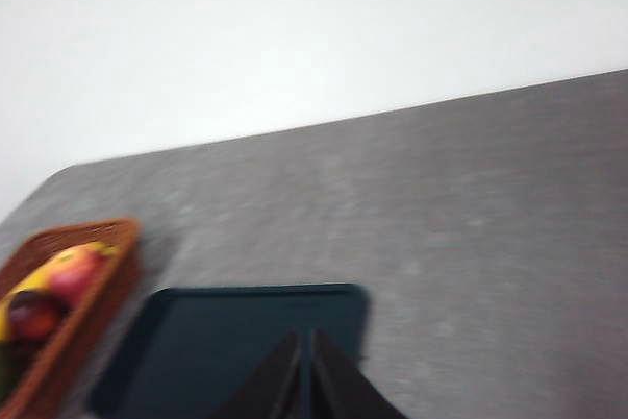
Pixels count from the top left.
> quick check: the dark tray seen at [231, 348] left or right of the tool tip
left
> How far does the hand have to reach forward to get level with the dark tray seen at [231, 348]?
11.1 inches
